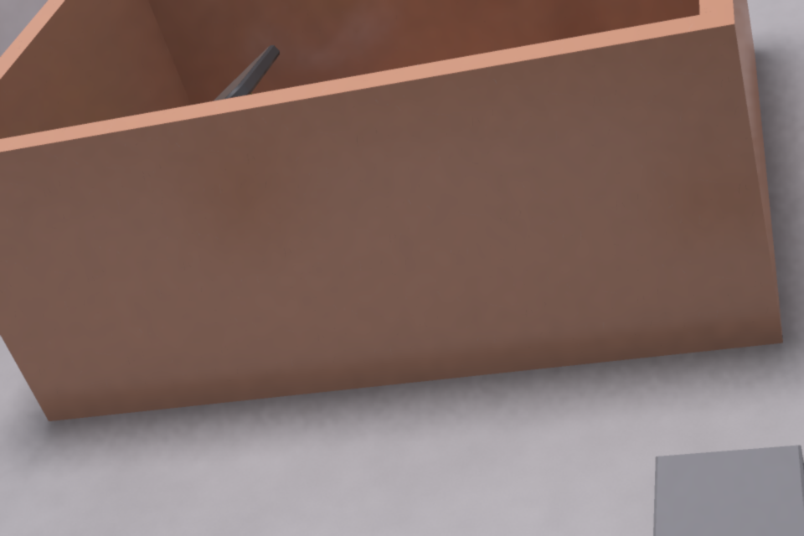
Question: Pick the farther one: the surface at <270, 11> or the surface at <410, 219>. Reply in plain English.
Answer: Comparing the surface at <270, 11> with the surface at <410, 219>, the object at greater depth is the surface at <270, 11>.

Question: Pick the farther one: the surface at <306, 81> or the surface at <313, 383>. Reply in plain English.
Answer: Comparing the surface at <306, 81> with the surface at <313, 383>, the object at greater depth is the surface at <306, 81>.

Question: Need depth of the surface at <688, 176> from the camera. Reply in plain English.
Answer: Looking through the camera, the surface at <688, 176> is about 597 mm away.

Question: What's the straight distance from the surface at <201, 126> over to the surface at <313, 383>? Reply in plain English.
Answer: The direct distance between the surface at <201, 126> and the surface at <313, 383> works out to 159 mm.

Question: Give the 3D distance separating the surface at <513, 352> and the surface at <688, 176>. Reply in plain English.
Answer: The vector from the surface at <513, 352> to the surface at <688, 176> has a length of 133 mm.

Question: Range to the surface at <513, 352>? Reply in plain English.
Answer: The scene depth at the surface at <513, 352> is 674 mm.

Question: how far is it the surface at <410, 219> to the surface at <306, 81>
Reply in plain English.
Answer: Going straight from the surface at <410, 219> to the surface at <306, 81> covers 323 mm.

